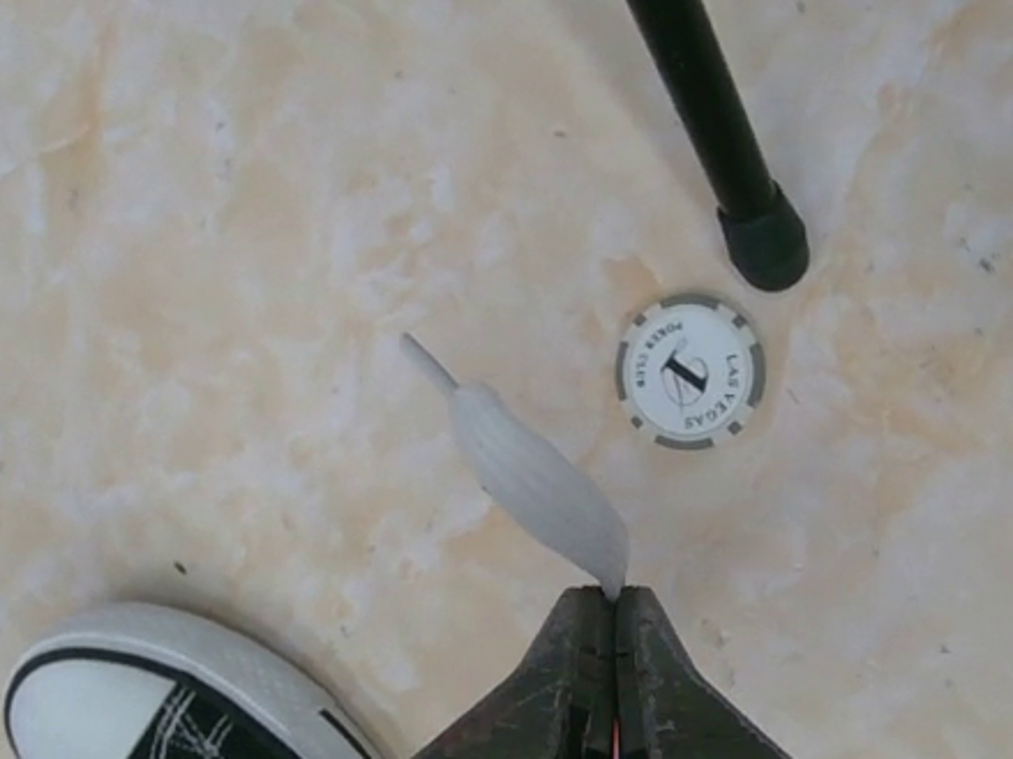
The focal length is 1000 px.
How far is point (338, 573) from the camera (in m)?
0.306
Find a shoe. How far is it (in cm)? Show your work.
Pixel: (160, 709)
Edges: (5, 697), (333, 703)
Size in pixels = sqrt((333 - 5)**2 + (703 - 697)**2) = 328 px
True size ~ 10.3 cm
Depth = focal length * true size / size in pixels = 1000 * 10.3 / 328 = 31.4 cm
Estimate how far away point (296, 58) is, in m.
0.295
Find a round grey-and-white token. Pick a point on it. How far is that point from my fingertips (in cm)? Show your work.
Where the fingertips would meet: pixel (612, 613), depth ~ 14.9 cm
Round grey-and-white token: pixel (691, 351), depth ~ 25.7 cm
Ahead = object depth - fingertip depth = 25.7 - 14.9 = 10.8 cm
Right of the fingertips ~ 1.7 cm
Down from the fingertips ~ -5.2 cm
Total distance = sqrt(ahead**2 + right**2 + down**2) = sqrt(10.8**2 + 1.7**2 + (-5.2)**2) = 12.1 cm
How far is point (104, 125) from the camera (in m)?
0.324
